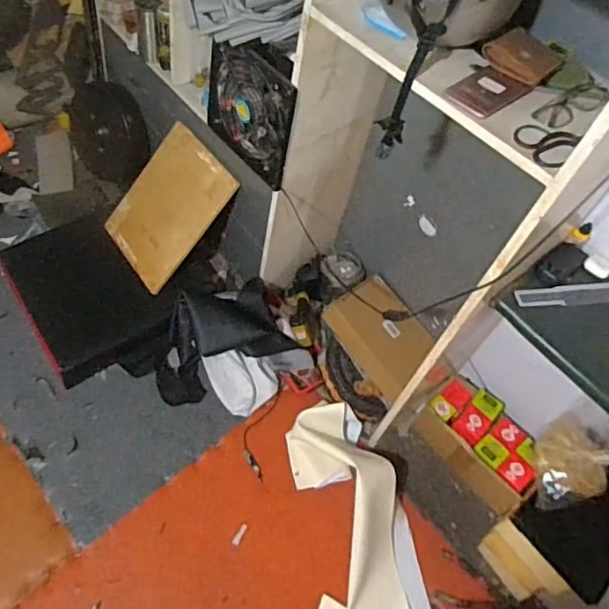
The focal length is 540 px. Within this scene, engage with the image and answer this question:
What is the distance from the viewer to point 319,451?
1408 mm

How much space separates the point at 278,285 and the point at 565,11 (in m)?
0.96

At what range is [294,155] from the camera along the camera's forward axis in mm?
1194

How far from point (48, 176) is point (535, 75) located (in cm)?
154.0

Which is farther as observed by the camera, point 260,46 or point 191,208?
point 191,208

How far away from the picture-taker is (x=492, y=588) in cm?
134.3

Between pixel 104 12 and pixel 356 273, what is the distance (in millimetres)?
1089

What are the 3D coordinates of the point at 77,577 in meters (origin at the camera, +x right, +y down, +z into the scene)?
(-0.478, 0.552, 1.195)

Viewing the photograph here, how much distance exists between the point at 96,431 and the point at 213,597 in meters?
0.45

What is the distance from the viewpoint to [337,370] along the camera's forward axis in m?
1.46

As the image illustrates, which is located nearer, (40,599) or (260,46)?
(260,46)

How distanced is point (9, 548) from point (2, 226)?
0.90m

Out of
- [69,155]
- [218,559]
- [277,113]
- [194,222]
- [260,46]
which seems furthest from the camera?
[69,155]

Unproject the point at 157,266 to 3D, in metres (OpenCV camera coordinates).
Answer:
(-0.413, -0.111, 1.486)

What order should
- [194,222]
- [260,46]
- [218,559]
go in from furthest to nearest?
[194,222], [218,559], [260,46]

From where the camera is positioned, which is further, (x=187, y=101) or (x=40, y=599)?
(x=187, y=101)

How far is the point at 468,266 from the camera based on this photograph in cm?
131.2

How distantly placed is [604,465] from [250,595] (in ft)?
2.49

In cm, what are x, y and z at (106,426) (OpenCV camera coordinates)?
(-49.6, 29.3, 137.4)

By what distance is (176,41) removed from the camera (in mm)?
1290

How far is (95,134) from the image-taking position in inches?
66.43

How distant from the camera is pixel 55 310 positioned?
1.47 m

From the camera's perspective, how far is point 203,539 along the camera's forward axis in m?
1.31
